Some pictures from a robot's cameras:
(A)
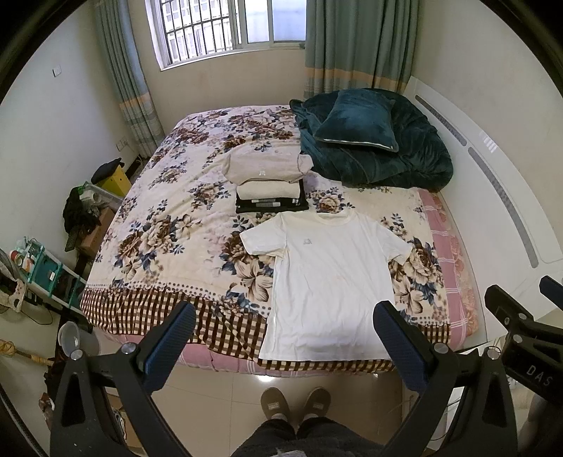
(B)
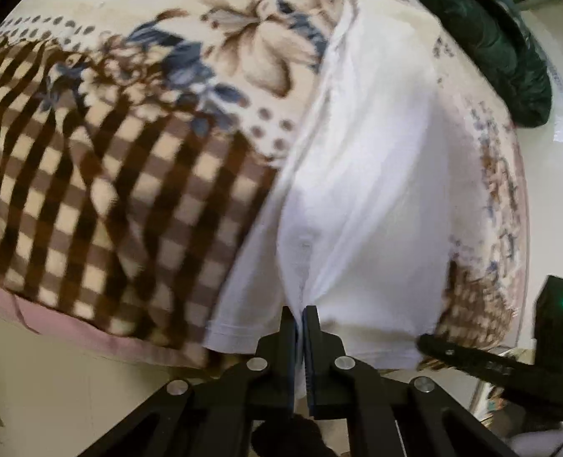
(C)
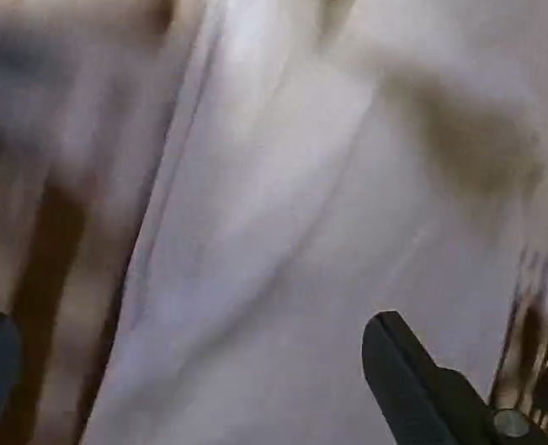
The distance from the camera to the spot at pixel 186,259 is 0.163 m.
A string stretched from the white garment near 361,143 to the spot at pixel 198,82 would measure 0.087 m.
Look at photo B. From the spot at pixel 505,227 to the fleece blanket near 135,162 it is 0.684 m.
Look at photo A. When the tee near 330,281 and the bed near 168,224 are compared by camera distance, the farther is the bed.
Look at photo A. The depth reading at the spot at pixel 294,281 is 0.755 m.
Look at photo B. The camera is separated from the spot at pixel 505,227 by 0.430 m.
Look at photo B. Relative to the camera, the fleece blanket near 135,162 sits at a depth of 0.144 m.
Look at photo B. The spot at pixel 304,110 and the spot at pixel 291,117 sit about 0.016 m from each other.
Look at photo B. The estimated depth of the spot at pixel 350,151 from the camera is 0.222 m.
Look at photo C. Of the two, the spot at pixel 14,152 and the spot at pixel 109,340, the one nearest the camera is the spot at pixel 14,152.
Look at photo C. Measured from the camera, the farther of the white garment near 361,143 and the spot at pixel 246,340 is the white garment near 361,143.
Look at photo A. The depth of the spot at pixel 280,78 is 1.585 m.
